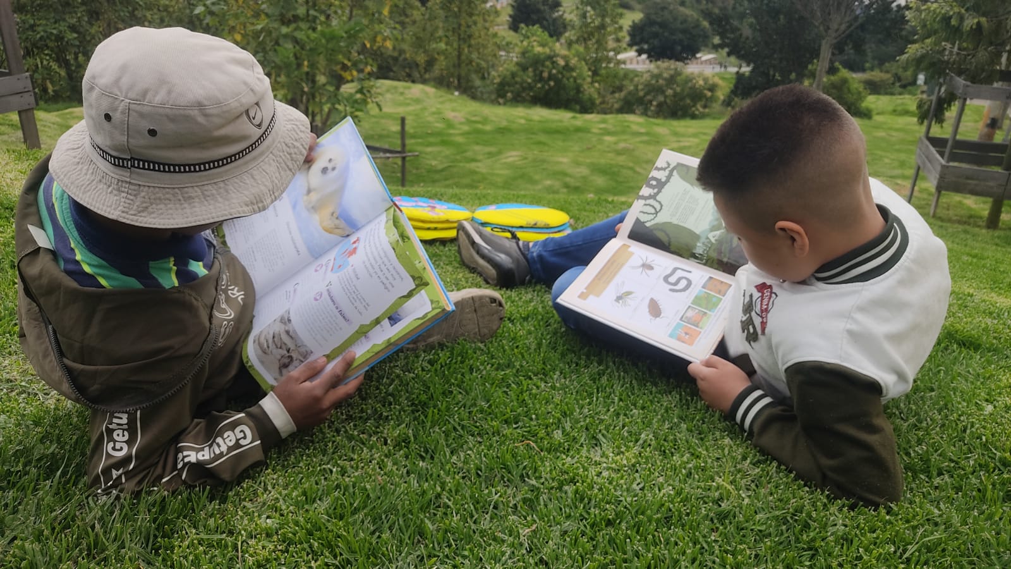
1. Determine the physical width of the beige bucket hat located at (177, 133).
Roughly 27.0 centimetres
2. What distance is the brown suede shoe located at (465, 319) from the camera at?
Roughly 132.2 centimetres
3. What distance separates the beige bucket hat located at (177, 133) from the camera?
Roughly 84.8 centimetres
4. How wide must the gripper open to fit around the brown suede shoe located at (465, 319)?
Roughly 9.2 centimetres
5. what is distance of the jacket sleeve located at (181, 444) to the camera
Roughly 99.0 centimetres
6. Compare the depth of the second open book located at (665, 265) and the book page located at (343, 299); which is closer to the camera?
The book page
